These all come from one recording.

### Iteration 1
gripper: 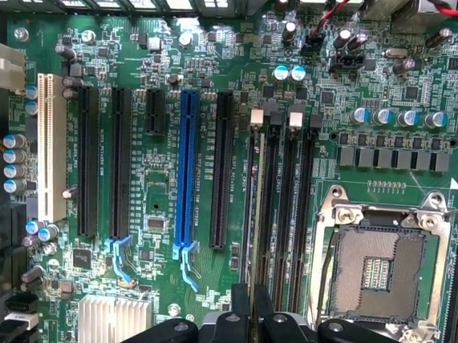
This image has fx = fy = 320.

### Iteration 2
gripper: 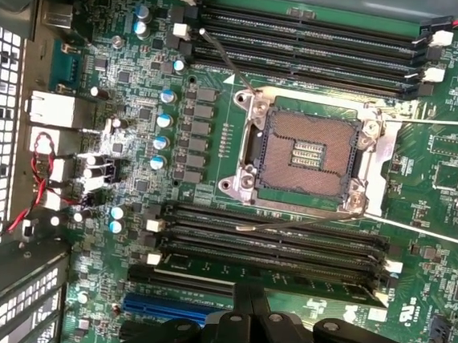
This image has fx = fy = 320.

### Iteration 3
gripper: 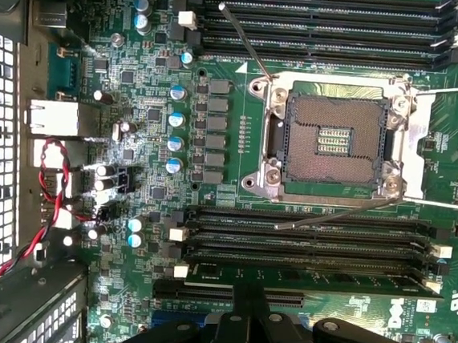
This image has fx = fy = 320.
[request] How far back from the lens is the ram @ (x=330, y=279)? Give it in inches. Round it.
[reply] about 7 inches
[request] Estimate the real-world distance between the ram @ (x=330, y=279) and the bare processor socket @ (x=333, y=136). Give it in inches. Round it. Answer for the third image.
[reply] about 3 inches
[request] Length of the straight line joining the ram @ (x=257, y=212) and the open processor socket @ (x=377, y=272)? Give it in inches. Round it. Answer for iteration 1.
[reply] about 3 inches
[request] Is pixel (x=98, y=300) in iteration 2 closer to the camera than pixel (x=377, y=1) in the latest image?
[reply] nope
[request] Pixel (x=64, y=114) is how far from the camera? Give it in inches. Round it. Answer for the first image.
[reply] about 7 inches
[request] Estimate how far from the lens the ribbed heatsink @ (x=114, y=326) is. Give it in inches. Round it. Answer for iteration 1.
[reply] about 8 inches
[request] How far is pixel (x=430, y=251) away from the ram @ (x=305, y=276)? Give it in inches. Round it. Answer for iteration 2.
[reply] about 3 inches
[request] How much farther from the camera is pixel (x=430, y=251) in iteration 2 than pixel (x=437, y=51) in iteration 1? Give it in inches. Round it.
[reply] 1 inch
